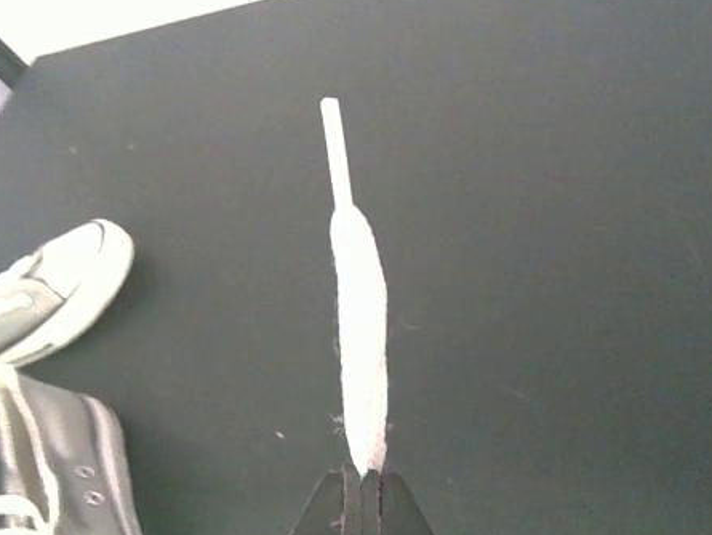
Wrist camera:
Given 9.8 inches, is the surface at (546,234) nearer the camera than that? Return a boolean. false
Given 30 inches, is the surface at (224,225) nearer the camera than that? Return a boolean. true
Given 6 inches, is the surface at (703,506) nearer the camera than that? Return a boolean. false
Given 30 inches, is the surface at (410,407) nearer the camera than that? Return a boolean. true
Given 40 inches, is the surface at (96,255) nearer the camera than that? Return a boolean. true
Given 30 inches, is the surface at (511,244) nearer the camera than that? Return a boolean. true
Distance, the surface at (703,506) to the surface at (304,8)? 20.4 inches
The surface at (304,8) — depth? 23.4 inches
